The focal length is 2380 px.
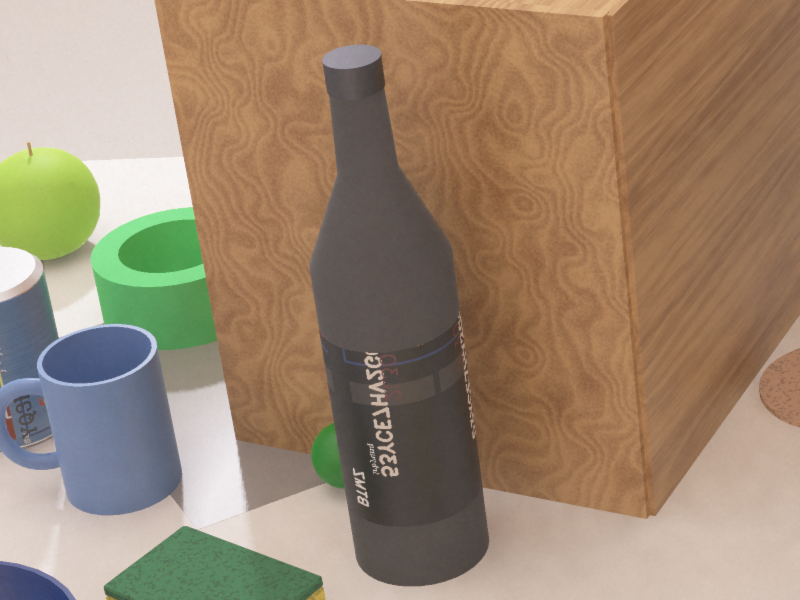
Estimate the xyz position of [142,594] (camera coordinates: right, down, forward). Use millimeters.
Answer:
(-139, 159, 1285)

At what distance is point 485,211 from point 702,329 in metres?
0.16

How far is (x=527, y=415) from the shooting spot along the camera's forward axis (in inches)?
52.91

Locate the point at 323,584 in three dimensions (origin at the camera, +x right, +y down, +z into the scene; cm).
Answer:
(-4.2, 15.8, 132.3)

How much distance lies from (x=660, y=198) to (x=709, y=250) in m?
0.09

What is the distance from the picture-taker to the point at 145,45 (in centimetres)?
371.6

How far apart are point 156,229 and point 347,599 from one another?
41.4cm

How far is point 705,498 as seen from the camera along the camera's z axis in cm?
135.0

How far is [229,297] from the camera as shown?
1411 mm

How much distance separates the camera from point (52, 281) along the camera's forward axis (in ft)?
5.53

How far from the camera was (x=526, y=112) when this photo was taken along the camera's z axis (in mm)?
1243

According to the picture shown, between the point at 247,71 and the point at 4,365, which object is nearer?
the point at 247,71

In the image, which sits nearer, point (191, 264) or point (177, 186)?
point (191, 264)

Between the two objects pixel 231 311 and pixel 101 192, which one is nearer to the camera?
pixel 231 311

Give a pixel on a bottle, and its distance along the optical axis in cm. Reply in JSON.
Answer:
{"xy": [393, 349], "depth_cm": 123.7}

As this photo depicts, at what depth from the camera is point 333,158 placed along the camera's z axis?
132.1 cm

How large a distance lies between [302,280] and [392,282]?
0.16 metres

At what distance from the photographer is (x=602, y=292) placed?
1276 mm
